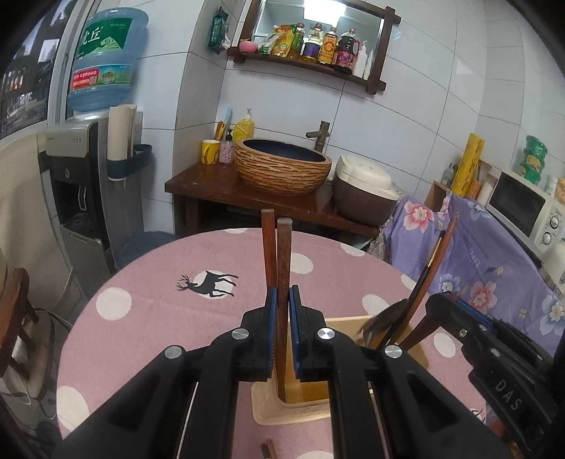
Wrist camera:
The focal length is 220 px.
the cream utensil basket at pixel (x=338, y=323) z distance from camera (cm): 17
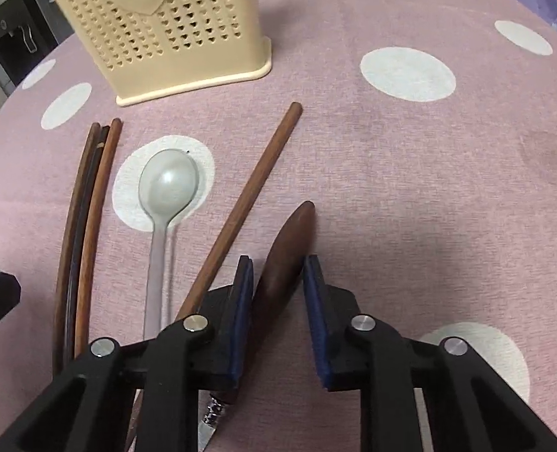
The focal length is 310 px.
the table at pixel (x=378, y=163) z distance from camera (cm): 16
